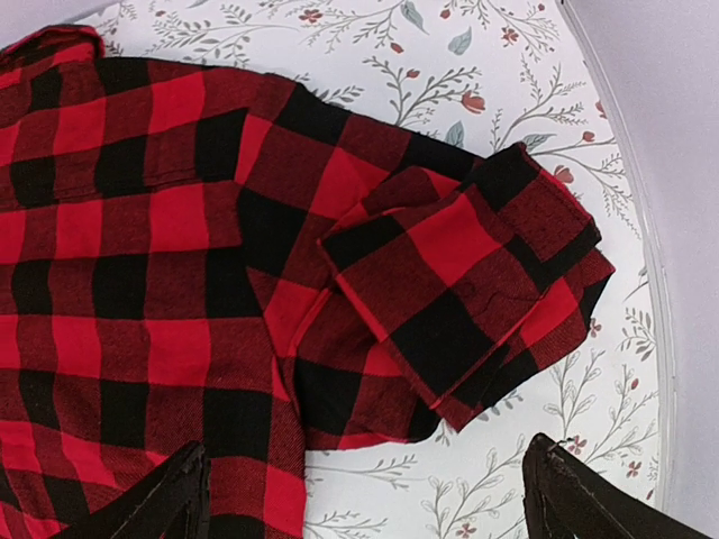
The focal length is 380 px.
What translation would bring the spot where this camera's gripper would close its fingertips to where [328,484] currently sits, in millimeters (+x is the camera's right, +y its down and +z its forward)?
(-20, 71, 99)

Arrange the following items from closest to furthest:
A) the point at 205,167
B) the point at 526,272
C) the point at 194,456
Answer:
the point at 194,456 → the point at 526,272 → the point at 205,167

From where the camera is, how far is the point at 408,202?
20.0 cm

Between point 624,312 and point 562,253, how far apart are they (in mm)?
86

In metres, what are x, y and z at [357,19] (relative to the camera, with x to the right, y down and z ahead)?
(-0.003, -0.171, 0.226)

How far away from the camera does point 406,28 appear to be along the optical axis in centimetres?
22.6

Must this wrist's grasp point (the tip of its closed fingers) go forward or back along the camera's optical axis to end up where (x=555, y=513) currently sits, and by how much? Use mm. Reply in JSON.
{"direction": "back", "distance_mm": 18}

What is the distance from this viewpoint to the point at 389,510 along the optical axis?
0.191 meters

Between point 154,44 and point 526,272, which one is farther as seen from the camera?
point 154,44

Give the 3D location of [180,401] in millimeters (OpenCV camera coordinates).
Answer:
(-100, 74, 187)

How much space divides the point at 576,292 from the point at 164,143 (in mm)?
256

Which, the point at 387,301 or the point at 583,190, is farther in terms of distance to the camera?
the point at 583,190

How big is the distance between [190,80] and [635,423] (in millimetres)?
375

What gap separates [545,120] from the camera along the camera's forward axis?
22.1 cm

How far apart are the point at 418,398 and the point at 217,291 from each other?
12.0 centimetres

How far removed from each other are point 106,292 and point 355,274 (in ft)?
0.496

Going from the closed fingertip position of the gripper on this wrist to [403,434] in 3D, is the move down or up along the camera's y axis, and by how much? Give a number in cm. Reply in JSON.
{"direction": "down", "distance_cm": 3.6}

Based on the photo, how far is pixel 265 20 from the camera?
225mm

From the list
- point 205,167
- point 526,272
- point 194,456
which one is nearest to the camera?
point 194,456

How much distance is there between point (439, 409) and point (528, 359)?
0.057m

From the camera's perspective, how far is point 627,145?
0.754 feet

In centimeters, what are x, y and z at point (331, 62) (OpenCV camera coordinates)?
(-1.9, -13.2, 22.1)

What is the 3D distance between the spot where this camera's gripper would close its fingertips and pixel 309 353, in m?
0.097

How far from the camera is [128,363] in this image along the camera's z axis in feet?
0.636

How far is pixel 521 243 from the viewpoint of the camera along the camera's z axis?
0.594 feet

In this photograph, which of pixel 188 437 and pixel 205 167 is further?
pixel 205 167

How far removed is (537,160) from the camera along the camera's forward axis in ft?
0.713
